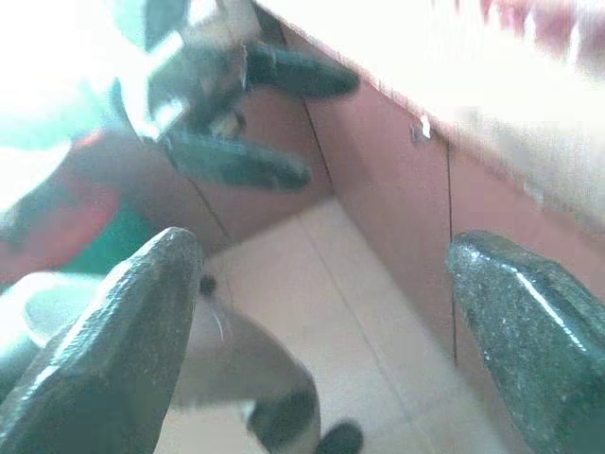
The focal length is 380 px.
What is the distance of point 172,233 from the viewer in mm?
90

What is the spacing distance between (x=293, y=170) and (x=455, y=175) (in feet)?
0.856

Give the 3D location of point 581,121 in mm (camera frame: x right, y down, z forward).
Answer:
(100, -36, 135)

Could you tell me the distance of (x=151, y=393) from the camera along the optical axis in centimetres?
6.9

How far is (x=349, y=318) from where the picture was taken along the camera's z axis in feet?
3.121

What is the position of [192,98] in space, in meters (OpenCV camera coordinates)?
(-0.057, -0.064, 0.199)

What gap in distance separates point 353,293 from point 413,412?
315 millimetres

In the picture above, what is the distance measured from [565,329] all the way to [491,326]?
0.021 meters

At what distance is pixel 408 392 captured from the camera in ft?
2.635

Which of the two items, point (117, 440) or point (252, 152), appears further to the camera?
point (252, 152)

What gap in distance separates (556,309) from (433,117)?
0.196 meters

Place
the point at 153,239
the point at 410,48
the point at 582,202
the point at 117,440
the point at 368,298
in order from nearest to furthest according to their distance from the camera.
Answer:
1. the point at 117,440
2. the point at 153,239
3. the point at 582,202
4. the point at 410,48
5. the point at 368,298

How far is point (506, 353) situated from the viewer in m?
0.075

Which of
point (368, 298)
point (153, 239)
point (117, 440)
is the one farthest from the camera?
point (368, 298)

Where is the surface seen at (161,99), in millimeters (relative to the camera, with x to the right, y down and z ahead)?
(-71, -62, 193)

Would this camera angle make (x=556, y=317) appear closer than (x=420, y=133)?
Yes

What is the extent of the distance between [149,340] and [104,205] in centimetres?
95.5

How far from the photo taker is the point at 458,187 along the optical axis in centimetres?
39.0

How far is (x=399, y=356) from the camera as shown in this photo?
2.806 ft

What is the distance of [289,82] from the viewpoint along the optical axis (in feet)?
0.753

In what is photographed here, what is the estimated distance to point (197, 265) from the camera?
0.097 m

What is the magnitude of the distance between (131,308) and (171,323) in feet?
0.051

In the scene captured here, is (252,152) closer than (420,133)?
Yes
